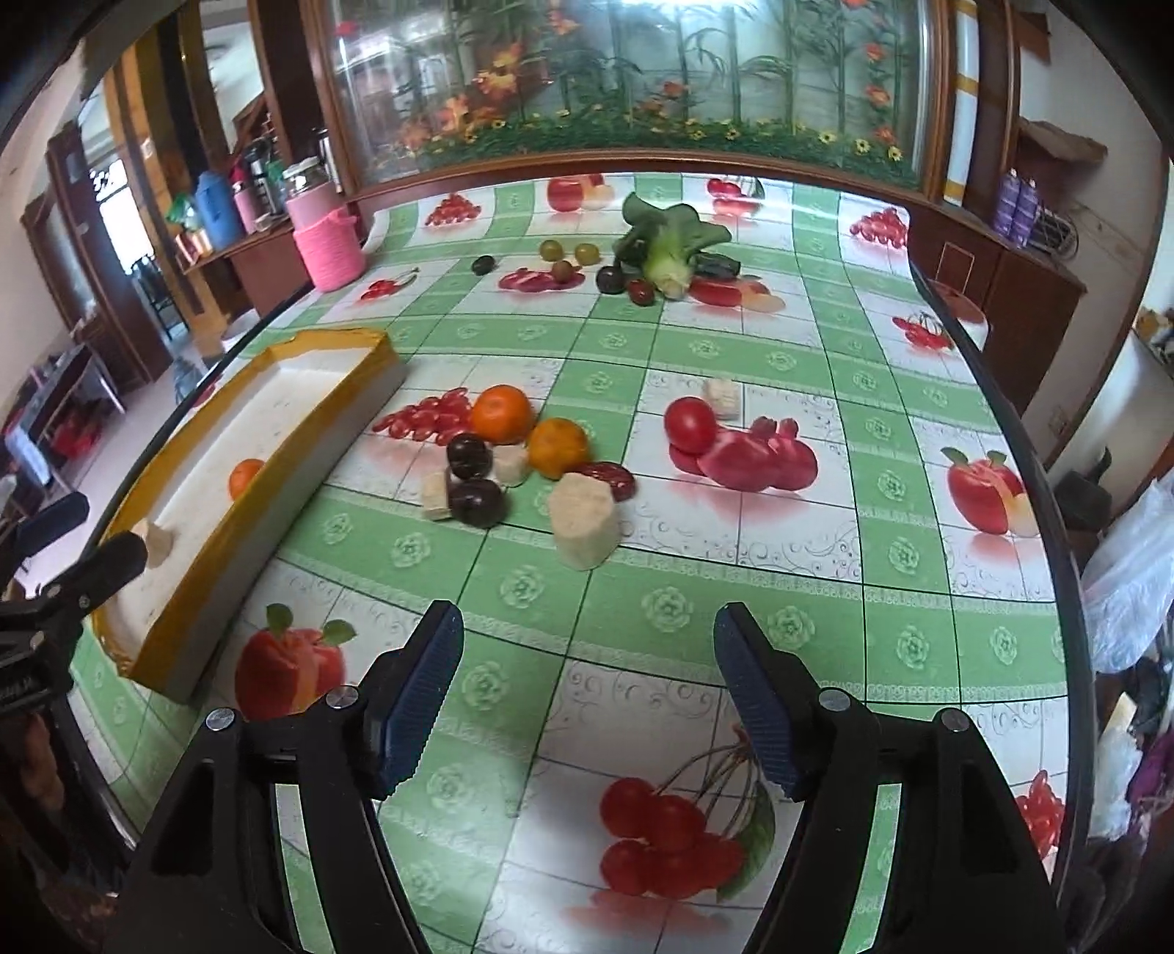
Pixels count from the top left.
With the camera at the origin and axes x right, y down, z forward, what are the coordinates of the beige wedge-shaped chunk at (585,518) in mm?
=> (1, 12, 190)
